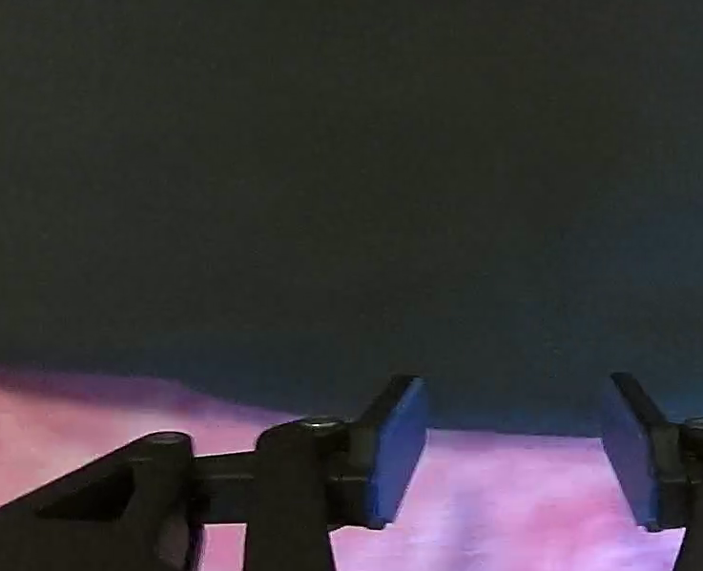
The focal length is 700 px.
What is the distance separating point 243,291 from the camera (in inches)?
9.92

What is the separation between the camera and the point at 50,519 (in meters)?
0.078

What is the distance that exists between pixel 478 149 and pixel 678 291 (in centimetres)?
8.6

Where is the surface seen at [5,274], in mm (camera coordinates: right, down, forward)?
(-149, -3, 281)

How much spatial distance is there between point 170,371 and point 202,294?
0.099ft

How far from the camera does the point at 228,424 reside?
0.233m

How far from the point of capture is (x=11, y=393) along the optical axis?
258mm

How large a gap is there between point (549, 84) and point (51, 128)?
216 millimetres

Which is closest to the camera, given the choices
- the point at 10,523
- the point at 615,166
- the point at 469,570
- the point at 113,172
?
the point at 10,523

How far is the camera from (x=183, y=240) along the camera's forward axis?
10.47 inches

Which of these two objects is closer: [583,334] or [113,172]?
[583,334]

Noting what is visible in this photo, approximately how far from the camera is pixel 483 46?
256mm

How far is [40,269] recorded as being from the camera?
0.909 ft

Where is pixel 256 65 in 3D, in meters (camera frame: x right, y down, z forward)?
(-0.040, -0.086, 0.276)

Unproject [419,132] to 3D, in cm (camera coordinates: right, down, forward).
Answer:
(2.4, -5.5, 25.3)

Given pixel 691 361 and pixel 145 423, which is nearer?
pixel 691 361

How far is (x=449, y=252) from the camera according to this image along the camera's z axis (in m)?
0.239

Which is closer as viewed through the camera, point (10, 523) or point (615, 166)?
point (10, 523)

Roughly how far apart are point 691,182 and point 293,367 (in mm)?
150

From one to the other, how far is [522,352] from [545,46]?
4.67 inches

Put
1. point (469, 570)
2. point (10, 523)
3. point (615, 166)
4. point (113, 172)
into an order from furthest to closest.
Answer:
1. point (113, 172)
2. point (615, 166)
3. point (469, 570)
4. point (10, 523)

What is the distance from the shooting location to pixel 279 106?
0.269 m

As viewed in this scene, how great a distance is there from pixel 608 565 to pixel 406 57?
0.190 m
